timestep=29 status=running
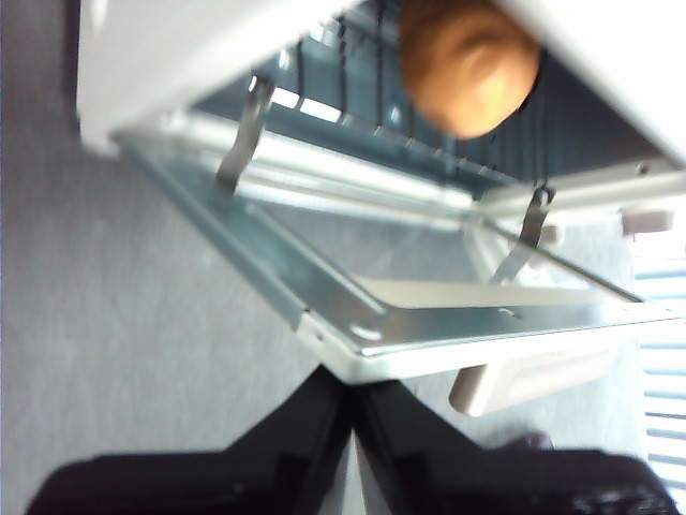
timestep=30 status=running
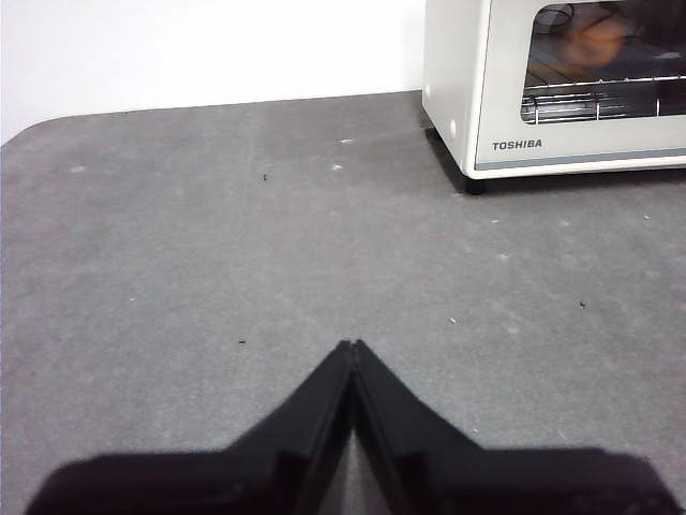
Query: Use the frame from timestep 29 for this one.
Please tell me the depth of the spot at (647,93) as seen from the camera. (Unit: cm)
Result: 16.1 centimetres
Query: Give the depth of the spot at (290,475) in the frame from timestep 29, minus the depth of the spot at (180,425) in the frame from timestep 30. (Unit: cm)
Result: -18.8 centimetres
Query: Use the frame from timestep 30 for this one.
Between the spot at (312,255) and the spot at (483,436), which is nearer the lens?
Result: the spot at (483,436)
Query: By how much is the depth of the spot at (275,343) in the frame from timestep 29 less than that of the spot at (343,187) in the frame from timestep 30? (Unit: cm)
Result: 17.9 centimetres
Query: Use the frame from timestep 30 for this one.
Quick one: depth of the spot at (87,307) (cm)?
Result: 33.4 centimetres
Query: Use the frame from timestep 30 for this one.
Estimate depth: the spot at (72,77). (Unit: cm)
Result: 68.4 centimetres
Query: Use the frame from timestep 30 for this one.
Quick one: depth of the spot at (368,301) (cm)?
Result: 32.7 centimetres
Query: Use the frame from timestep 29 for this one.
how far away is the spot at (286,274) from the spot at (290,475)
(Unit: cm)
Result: 6.3 centimetres
